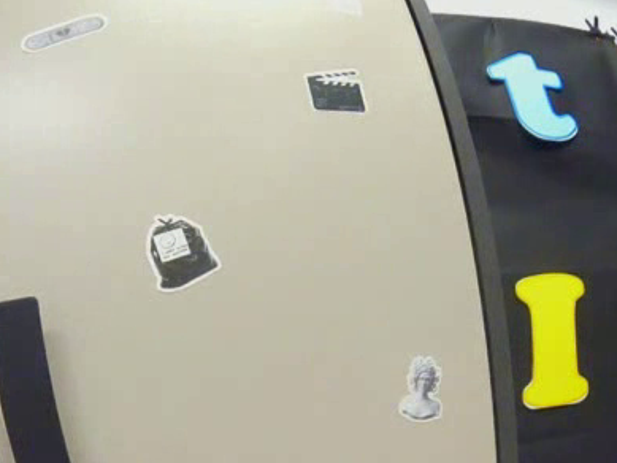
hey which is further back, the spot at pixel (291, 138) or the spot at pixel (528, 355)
The more distant is the spot at pixel (528, 355).

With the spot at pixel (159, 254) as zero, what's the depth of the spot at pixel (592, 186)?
The gap is 68.8 centimeters.

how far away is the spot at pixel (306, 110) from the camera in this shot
34.9 centimeters.

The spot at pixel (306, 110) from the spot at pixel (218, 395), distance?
My estimate is 22.1 centimeters.

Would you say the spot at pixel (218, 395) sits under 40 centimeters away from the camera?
yes

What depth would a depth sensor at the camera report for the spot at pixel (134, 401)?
Approximately 25.5 centimeters.

